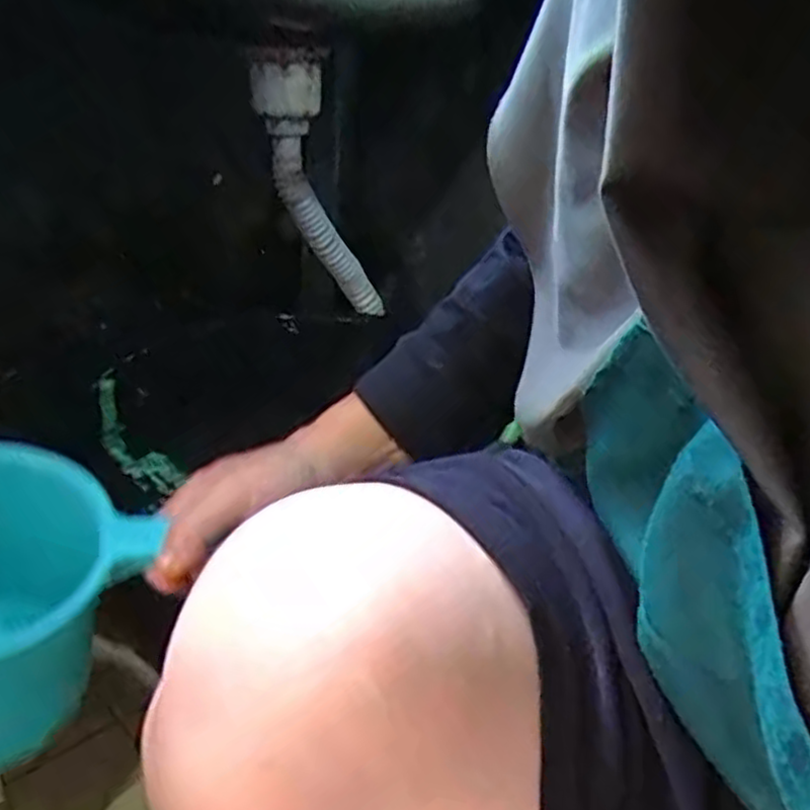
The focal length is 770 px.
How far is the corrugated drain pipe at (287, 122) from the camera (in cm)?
87.1
